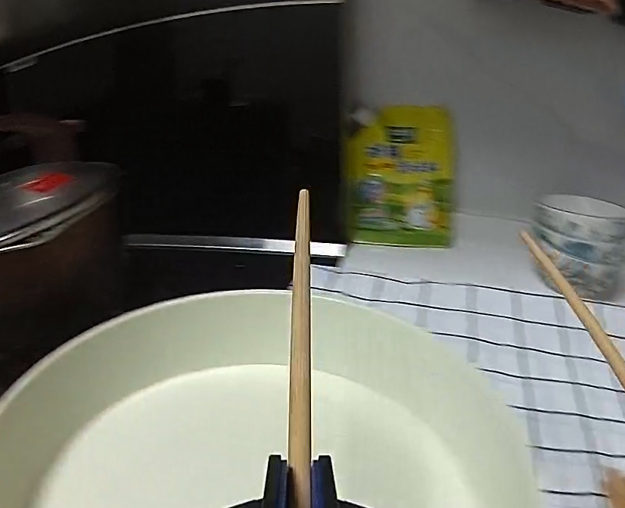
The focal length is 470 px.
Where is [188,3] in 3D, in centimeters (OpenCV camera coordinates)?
(-13.7, -29.9, 47.2)

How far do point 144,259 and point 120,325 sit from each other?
0.310 m

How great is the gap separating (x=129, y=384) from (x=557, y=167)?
54.2 centimetres

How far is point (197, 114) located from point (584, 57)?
476 millimetres

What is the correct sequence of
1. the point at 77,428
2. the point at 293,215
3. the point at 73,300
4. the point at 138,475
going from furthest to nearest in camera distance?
1. the point at 293,215
2. the point at 73,300
3. the point at 77,428
4. the point at 138,475

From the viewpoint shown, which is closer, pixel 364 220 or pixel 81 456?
pixel 81 456

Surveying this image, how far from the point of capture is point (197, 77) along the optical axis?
51.0 centimetres

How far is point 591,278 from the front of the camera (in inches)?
17.22

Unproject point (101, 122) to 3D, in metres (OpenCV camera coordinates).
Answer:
(-0.276, -0.188, 0.560)

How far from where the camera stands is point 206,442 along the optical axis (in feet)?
0.869

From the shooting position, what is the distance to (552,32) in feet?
1.528

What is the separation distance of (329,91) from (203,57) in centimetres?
15.1

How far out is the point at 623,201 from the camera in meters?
0.519

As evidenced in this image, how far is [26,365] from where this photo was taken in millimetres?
295

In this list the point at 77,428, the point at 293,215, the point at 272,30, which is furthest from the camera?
the point at 293,215

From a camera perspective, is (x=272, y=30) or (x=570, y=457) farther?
(x=272, y=30)

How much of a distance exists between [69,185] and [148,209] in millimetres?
297

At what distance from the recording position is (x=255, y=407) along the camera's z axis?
0.963ft

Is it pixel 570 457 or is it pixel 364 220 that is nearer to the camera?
pixel 570 457

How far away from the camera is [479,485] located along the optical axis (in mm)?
219

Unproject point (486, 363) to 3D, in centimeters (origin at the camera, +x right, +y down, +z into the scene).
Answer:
(14.9, 8.8, 36.7)

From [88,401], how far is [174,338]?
0.075 metres

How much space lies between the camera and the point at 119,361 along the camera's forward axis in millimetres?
292
